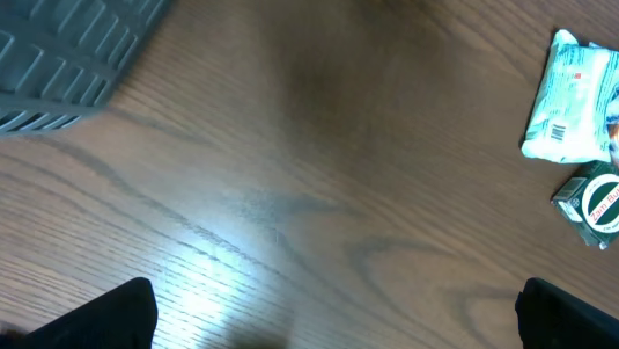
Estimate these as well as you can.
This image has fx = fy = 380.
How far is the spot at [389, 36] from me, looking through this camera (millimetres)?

About 337 millimetres.

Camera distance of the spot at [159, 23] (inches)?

About 12.6 inches.

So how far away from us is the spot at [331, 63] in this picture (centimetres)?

About 33.4 centimetres.

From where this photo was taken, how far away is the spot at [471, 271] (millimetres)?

About 352 millimetres.

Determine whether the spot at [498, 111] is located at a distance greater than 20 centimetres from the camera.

Yep.

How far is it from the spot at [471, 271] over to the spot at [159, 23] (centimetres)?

About 35.8 centimetres.

